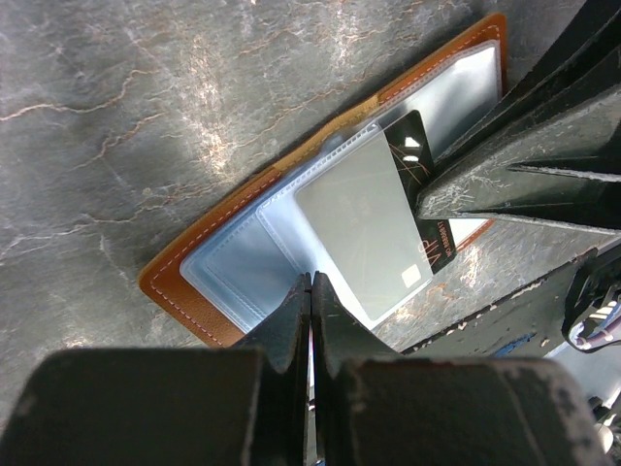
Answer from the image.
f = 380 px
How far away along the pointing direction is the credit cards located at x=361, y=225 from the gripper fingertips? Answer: 1.8 centimeters or so.
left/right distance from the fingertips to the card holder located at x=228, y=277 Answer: 2.9 centimeters to the left, more or less.
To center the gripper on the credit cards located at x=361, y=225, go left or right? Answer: Confirmed: right.
